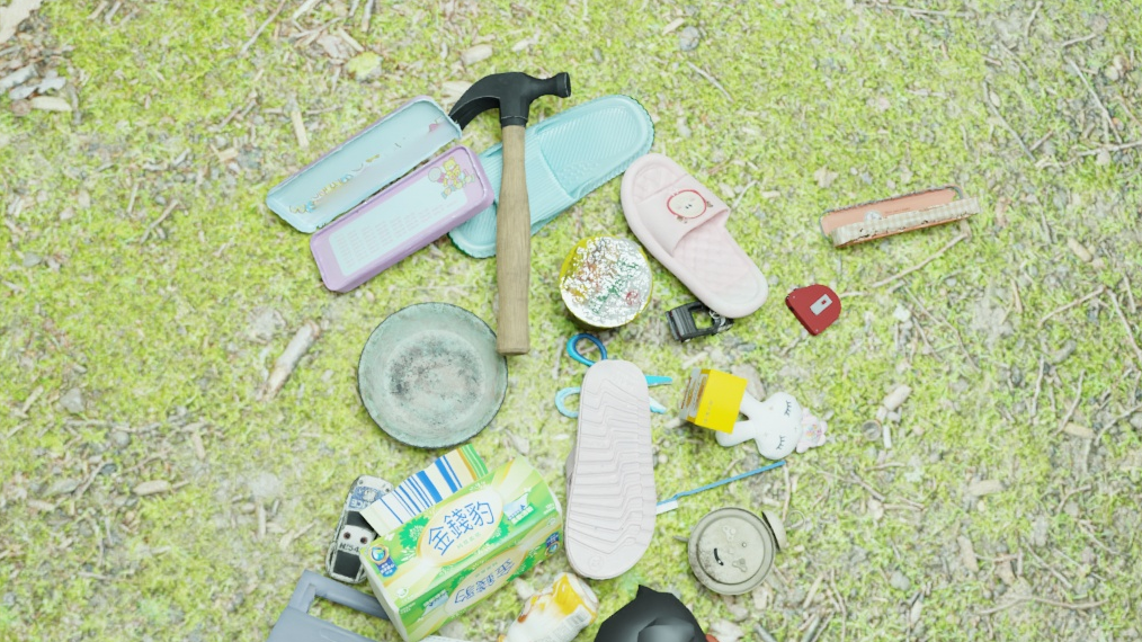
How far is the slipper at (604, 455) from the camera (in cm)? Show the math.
Edge pixels: (617, 360), (607, 579)
Physical size across the line of sight ≈ 23.6 cm
Apparent size = √((617 - 607)² + (579 - 360)²) = 219 px
Focal length ≈ 1030 px
Depth = focal length · physical size / apparent size = 1030 · 23.6 / 219 = 111.0 cm
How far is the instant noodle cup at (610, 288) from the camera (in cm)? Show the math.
Edge pixels: (558, 281), (652, 281)
Physical size across the line of sight ≈ 10.1 cm
Apparent size = 652 - 558 = 94 px
Depth = focal length · physical size / apparent size = 1030 · 10.1 / 94 = 110.7 cm
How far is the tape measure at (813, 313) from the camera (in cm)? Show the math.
Edge pixels: (793, 289), (825, 329)
Physical size across the line of sight ≈ 5.9 cm
Apparent size = √((825 - 793)² + (329 - 289)²) = 51 px
Depth = focal length · physical size / apparent size = 1030 · 5.9 / 51 = 119.2 cm
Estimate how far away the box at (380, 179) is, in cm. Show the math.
Edge pixels: (294, 228), (459, 126)
Physical size across the line of sight ≈ 20.4 cm
Apparent size = √((459 - 294)² + (228 - 126)²) = 194 px
Depth = focal length · physical size / apparent size = 1030 · 20.4 / 194 = 108.3 cm
